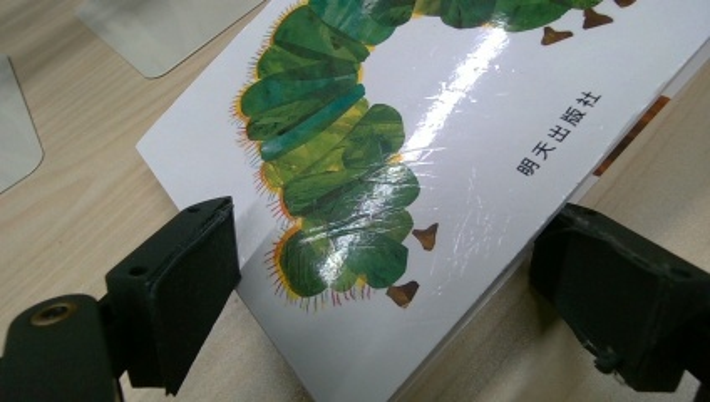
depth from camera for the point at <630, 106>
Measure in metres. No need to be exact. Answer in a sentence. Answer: The point at <630, 106> sits 0.07 metres from the camera.
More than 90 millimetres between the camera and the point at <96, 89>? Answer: yep
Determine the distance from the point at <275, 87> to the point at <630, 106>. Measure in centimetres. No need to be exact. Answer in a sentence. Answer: Going straight from the point at <275, 87> to the point at <630, 106> covers 9 centimetres.
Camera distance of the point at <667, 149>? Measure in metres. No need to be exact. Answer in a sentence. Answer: The point at <667, 149> has a depth from the camera of 0.11 metres.
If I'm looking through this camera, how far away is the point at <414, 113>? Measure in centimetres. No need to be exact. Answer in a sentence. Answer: The point at <414, 113> sits 9 centimetres from the camera.
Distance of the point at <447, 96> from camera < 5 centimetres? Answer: nope
